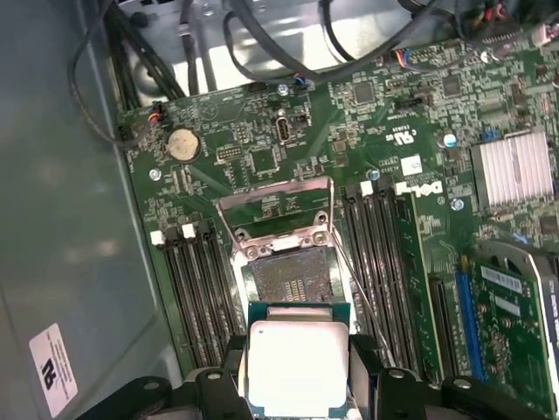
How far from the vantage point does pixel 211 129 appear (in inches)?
9.04

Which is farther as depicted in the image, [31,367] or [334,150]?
[334,150]

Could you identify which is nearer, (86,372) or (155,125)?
(86,372)

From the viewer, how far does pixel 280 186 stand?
233 mm

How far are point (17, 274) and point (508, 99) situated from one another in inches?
11.36

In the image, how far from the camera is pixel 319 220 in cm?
23.6

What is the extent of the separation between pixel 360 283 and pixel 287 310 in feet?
0.331

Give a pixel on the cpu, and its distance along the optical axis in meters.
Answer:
(299,368), 0.148 meters

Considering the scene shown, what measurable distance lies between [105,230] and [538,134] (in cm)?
27.4

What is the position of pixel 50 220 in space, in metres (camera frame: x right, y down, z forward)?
(-0.096, 0.002, 0.145)

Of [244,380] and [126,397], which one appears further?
[244,380]

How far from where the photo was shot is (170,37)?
23.9cm

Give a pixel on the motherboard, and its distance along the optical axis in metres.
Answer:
(263, 157), 0.232 metres

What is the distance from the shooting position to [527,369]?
18.9cm

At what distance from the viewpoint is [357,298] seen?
242 mm

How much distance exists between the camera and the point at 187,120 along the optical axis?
22.9 centimetres

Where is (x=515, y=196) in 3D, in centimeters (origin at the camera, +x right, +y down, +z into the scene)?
(15.6, -1.2, 22.5)

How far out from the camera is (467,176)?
0.236m

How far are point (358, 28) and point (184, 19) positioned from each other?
119 mm
